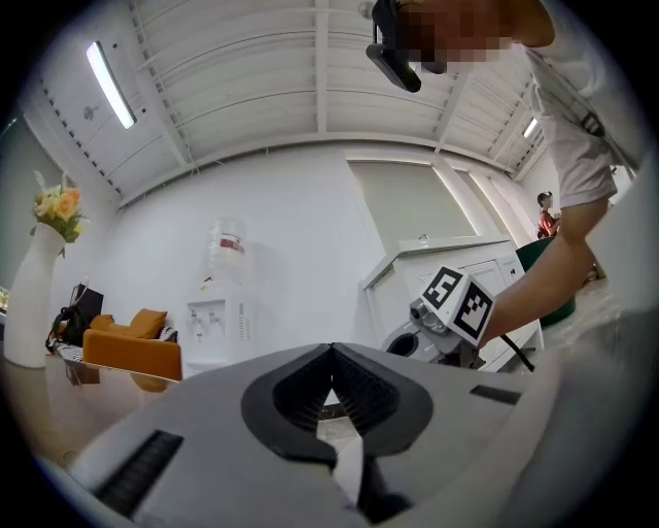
Where along the depth axis is pixel (x=232, y=271), counting from the camera? Approximately 85 cm.
I want to know how far pixel (x=317, y=147) is from the camera. Roughly 185 cm from the viewpoint.
Would pixel (x=272, y=269) be more than 40 cm from the camera in this shot? Yep.
